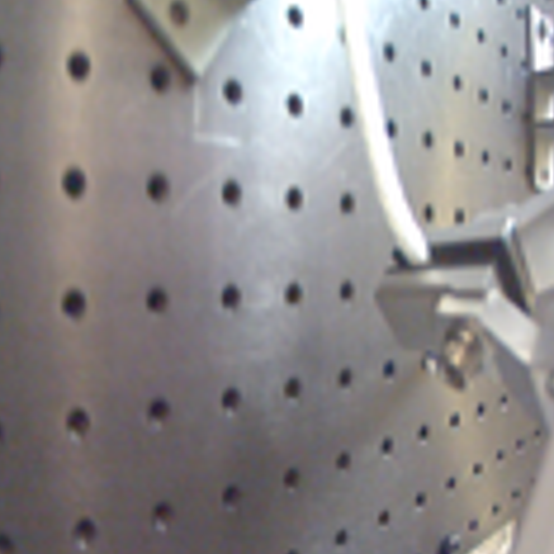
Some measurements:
[request] Guess how far pixel [101, 433] is from the lens. Report lengths in cm. Number only.
[reply] 13.1
[request] Could you estimate how far pixel [130, 277] is from the camera in cm? Number only.
[reply] 13.6
[request] i need the depth for pixel [314, 376]
Report lengths in cm. Number only.
[reply] 17.5
[request] how far away is pixel [248, 92] from the camera in this shot
Report lengths in cm. Number only.
[reply] 15.6
[request] How far from the camera would you say pixel [130, 49] is in cm? Number only.
[reply] 13.3
[request] What's the depth of pixel [182, 201] in this frame in cm? Number only.
[reply] 14.4
